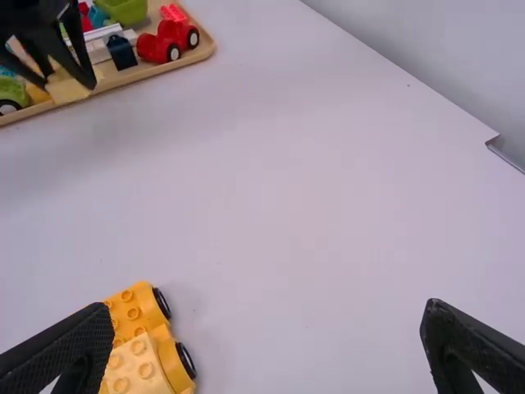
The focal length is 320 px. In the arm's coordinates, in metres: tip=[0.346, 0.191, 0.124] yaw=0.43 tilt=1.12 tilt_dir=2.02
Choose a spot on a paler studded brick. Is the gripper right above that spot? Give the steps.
Paler studded brick: pixel (140, 364)
Going straight down, the gripper lands: below the picture
Offset right in the picture ≈ -0.081 m
Offset up in the picture ≈ 0.012 m
Picture right, in the arm's axes = (cos(yaw), sin(yaw)) = (cos(0.43), sin(0.43)) = (0.909, 0.417)
Picture up, in the arm's axes = (-sin(yaw), cos(yaw)) = (-0.417, 0.909)
Move = offset right × picture right + offset up × picture up = -0.081 × (0.909, 0.417) + 0.012 × (-0.417, 0.909) = (-0.079, -0.023) m
Goal = tip + move = (0.346, 0.191) + (-0.079, -0.023) = (0.267, 0.168) m
Length of the move = √((-0.079)² + (-0.023)²) = 0.082 m
Lined up (within 0.02 m)? 0.082 ≥ 0.02, so no
